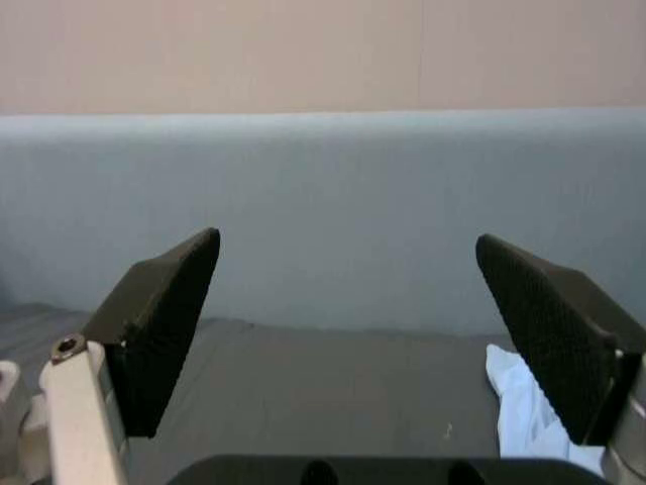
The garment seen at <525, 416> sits 17.5in from the camera.
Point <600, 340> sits 3.0in from the camera.
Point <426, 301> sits 29.2in from the camera.
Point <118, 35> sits 31.8in from the camera.
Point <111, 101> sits 33.4in from the camera.
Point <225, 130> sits 28.8in from the camera.
